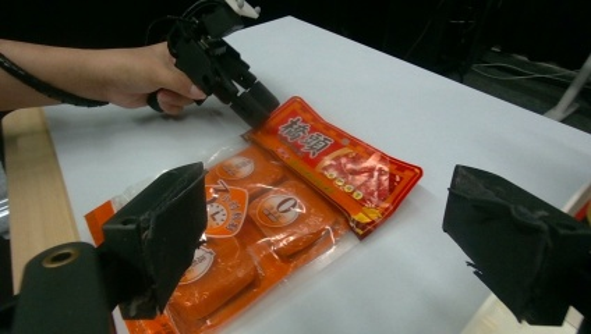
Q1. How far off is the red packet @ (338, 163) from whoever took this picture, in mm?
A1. around 304 millimetres

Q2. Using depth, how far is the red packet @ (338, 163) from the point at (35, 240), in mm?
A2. around 300 millimetres

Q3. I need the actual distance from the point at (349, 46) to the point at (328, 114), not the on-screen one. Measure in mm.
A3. around 225 millimetres

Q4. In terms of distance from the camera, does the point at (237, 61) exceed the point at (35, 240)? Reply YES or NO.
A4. YES

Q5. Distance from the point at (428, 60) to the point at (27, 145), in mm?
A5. around 1642 millimetres

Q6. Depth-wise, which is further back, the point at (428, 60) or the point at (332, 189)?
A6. the point at (428, 60)

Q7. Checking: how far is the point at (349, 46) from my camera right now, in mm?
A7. around 547 millimetres

